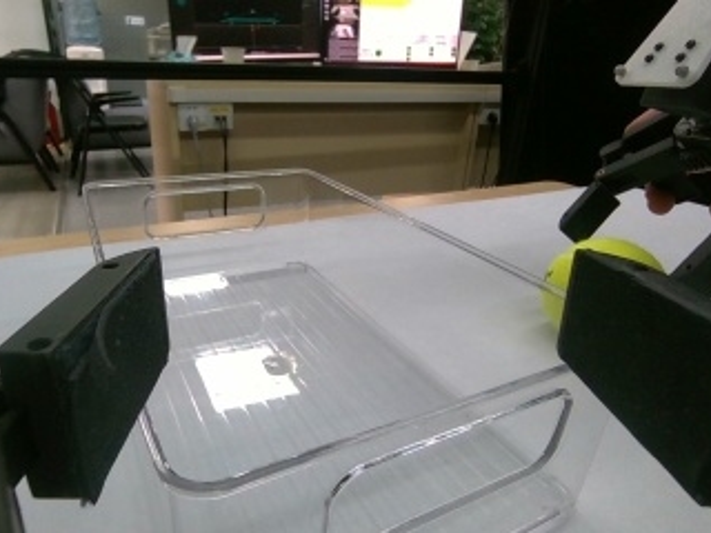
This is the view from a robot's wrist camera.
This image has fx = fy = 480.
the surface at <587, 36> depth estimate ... 1.052 meters
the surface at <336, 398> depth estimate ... 0.249 meters
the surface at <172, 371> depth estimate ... 0.255 meters
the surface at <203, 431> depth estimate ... 0.217 meters
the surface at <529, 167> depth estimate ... 1.150 meters
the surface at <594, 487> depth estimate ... 0.211 meters
